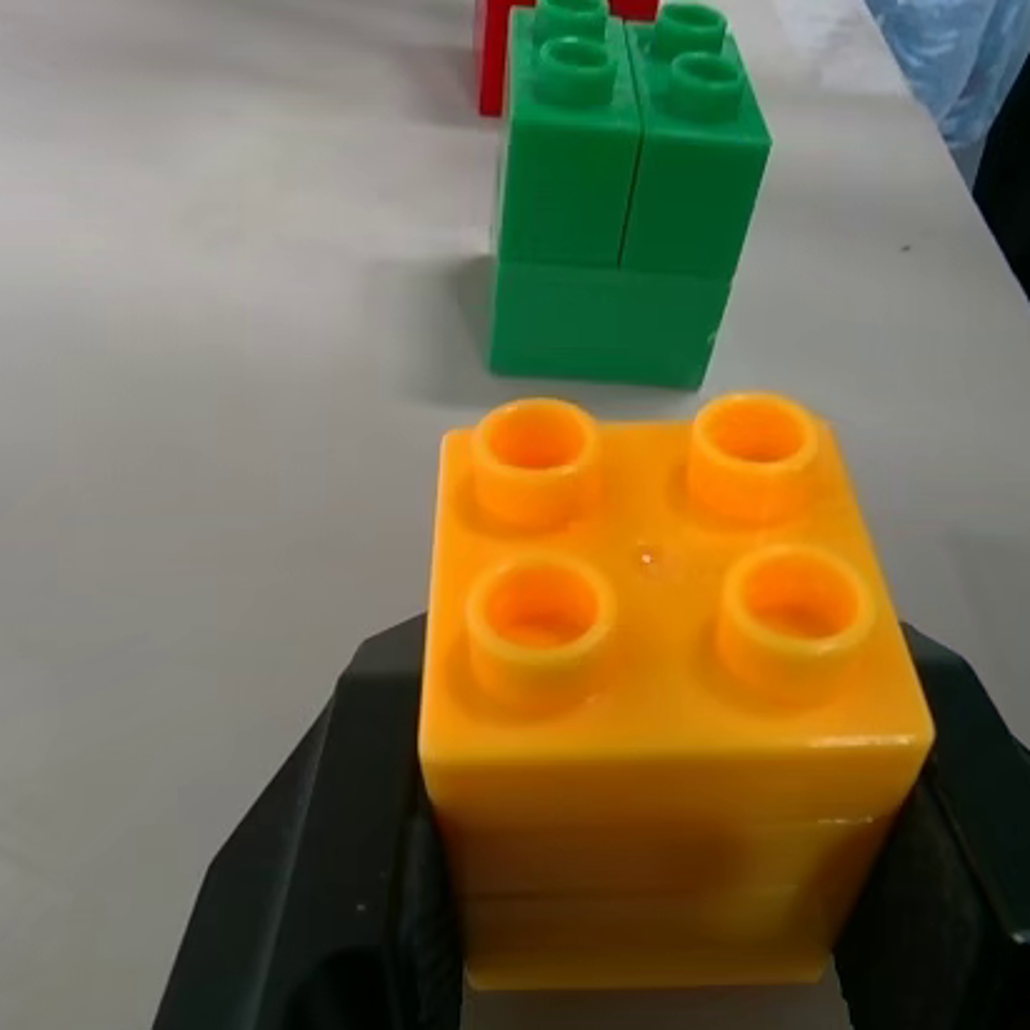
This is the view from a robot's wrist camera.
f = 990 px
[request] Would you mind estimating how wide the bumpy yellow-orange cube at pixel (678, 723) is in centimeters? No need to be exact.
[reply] 3
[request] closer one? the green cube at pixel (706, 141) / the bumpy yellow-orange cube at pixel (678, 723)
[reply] bumpy yellow-orange cube
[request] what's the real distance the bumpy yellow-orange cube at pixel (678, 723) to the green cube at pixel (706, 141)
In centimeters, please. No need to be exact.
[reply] 8
